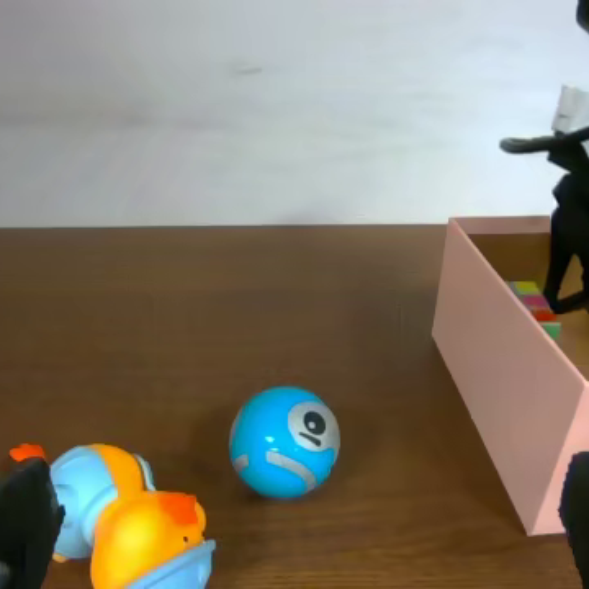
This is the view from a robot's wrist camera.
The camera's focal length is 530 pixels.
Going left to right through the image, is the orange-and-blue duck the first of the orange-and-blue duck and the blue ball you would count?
yes
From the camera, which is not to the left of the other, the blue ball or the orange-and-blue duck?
the blue ball
